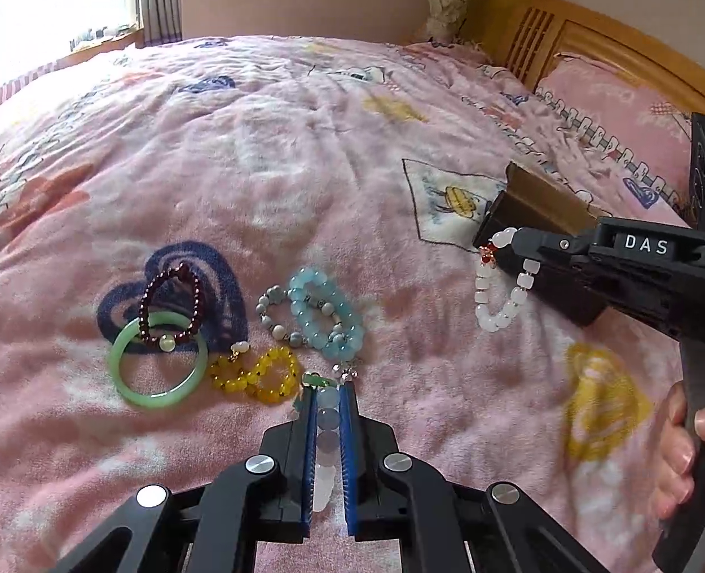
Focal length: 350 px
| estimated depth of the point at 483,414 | 228 millimetres |
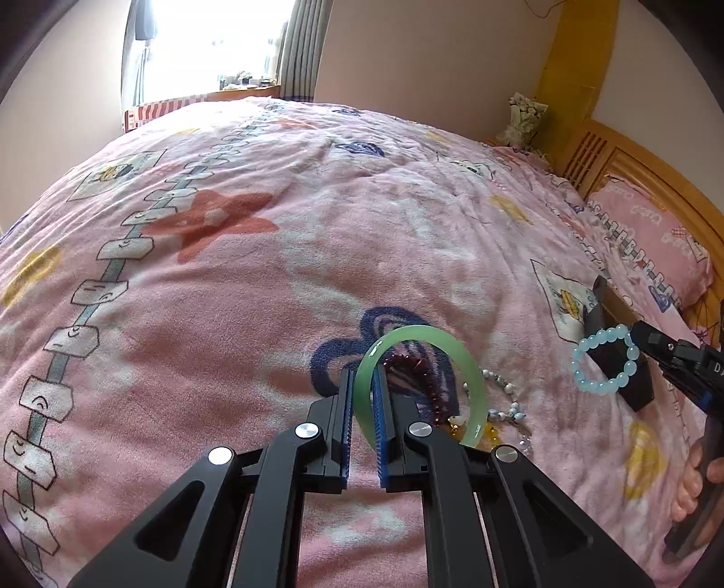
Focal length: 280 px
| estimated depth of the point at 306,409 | 184 millimetres |
